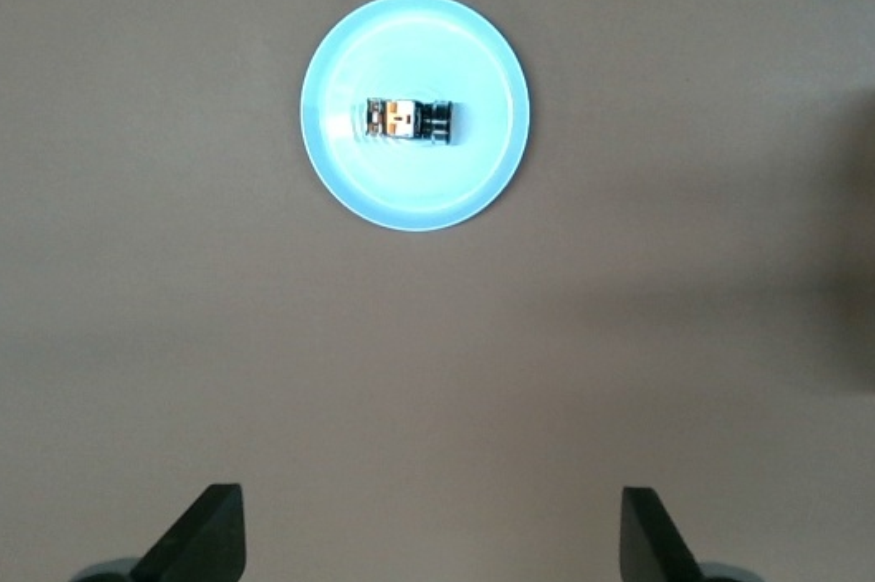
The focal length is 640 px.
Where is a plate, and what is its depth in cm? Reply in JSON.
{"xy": [422, 48], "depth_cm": 51.3}
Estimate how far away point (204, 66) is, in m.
0.533
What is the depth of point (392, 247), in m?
0.553
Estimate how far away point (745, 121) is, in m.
0.514
